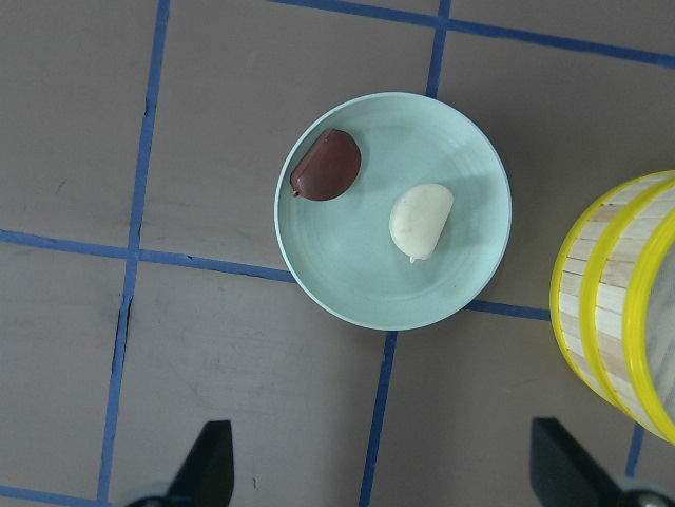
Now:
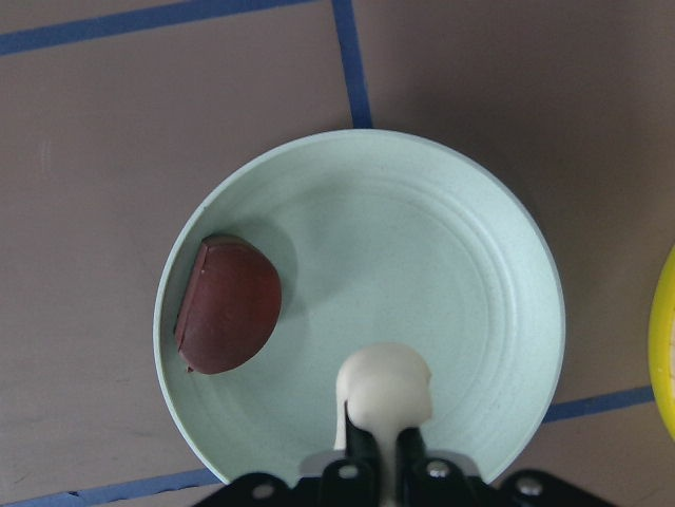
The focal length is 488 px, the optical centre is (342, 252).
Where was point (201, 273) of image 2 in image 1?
[325, 140]
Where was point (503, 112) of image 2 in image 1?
[509, 120]
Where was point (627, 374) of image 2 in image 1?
[535, 298]
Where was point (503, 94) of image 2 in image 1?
[512, 110]
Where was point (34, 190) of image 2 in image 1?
[237, 75]
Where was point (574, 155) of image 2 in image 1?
[542, 158]
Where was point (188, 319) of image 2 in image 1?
[309, 162]
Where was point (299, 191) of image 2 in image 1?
[383, 124]
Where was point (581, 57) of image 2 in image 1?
[562, 104]
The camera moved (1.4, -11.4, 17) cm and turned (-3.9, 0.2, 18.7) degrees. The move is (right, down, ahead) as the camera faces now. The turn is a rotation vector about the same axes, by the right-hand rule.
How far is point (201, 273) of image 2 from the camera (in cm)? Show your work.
In image 1: (325, 140)
Lens distortion: small
Without the rotation = (325, 140) rotated by (3.9, -0.2, -18.7) degrees = (282, 117)
Shift in y = 117 - 273 = -156 px
Pixels from centre = 117 - 252 = -135 px
Depth = (focal length * move down - pixels from centre * move ahead) / shift = (488 * (-11.4) - (-135) * 17) / (-156) = (-5563.2 - (-2295)) / (-156) = -3268.2 / (-156) = 20.9 cm
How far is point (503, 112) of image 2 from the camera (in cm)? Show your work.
In image 1: (509, 120)
Lens distortion: small
Without the rotation = (509, 120) rotated by (3.9, -0.2, -18.7) degrees = (453, 36)
Shift in y = 36 - 112 = -76 px
Pixels from centre = 36 - 252 = -216 px
Depth = (focal length * move down - pixels from centre * move ahead) / shift = (488 * (-11.4) - (-216) * 17) / (-76) = (-5563.2 - (-3672)) / (-76) = -1891.2 / (-76) = 24.9 cm
